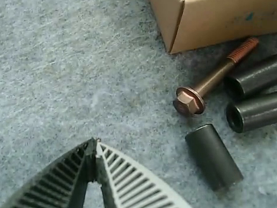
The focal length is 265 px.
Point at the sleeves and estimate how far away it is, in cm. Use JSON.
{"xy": [212, 155], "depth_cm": 14.5}
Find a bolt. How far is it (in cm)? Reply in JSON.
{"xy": [211, 79], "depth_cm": 16.5}
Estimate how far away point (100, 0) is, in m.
0.21
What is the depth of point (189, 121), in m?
0.17
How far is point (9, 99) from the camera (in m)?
0.18
